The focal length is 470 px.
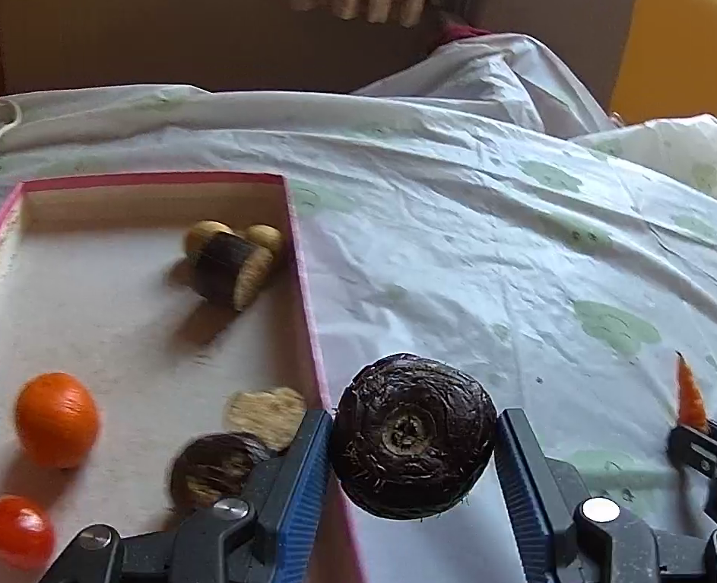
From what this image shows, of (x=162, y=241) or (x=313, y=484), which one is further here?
(x=162, y=241)

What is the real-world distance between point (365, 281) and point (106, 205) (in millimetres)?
177

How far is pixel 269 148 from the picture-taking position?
362 mm

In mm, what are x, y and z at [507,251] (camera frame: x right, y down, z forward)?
(106, -29, 322)

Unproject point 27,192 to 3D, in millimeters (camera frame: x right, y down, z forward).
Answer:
(-222, -65, 248)

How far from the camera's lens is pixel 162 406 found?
7.69 inches

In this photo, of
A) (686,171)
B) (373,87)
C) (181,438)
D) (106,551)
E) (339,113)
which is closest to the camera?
(106,551)

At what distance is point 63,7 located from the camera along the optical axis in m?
1.029

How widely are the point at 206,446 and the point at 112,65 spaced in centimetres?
144.1

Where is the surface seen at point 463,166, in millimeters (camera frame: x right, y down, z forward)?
(87, -106, 379)

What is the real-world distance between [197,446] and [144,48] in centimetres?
136.8

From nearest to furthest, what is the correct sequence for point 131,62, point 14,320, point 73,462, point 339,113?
1. point 73,462
2. point 14,320
3. point 339,113
4. point 131,62

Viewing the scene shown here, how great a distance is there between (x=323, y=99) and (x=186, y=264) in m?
0.231

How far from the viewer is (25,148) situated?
0.332m

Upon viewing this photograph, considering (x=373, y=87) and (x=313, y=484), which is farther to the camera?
(x=373, y=87)

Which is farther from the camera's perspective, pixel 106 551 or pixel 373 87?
pixel 373 87

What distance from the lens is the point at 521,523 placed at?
0.276 feet

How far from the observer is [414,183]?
364 mm

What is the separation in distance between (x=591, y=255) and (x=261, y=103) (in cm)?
31.3

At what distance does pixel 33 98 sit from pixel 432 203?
0.453m

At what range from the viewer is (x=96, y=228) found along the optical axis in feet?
0.881

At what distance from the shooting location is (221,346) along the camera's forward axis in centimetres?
22.5

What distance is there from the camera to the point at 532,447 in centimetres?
9.6
